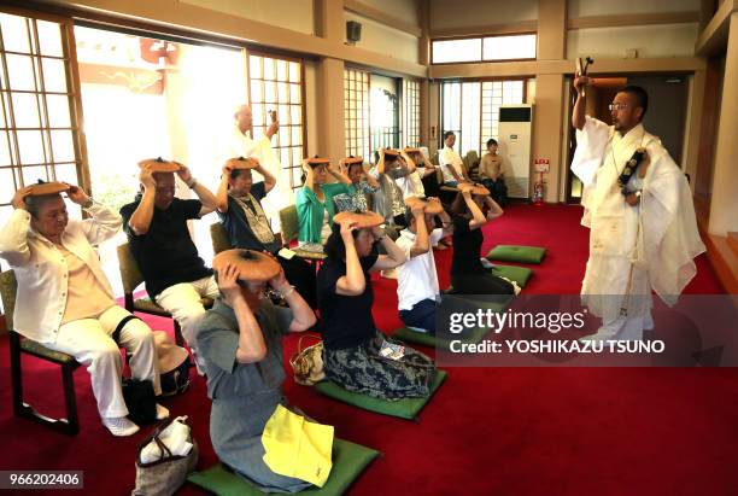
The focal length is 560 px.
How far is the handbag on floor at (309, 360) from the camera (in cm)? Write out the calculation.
Edges: (305, 334), (309, 386)
True size ≈ 28.6 cm
Size in pixels = √((309 - 305)² + (386 - 334)²) = 52 px
Depth = focal length · true size / size in pixels = 560 · 28.6 / 52 = 308.0 cm
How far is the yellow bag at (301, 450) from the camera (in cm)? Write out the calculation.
Edges: (261, 435), (332, 465)
True size ≈ 29.7 cm
Size in pixels = √((332 - 261)² + (465 - 435)²) = 77 px
Depth = focal length · true size / size in pixels = 560 · 29.7 / 77 = 216.0 cm
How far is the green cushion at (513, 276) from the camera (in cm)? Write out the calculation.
Edges: (495, 265), (529, 281)
True size ≈ 33.3 cm
Size in pixels = √((529 - 495)² + (281 - 265)²) = 38 px
Depth = focal length · true size / size in pixels = 560 · 33.3 / 38 = 490.7 cm
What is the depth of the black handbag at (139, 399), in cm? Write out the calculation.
Edges: (135, 378), (146, 425)
True size ≈ 23.1 cm
Size in pixels = √((146 - 135)² + (425 - 378)²) = 48 px
Depth = focal length · true size / size in pixels = 560 · 23.1 / 48 = 269.5 cm
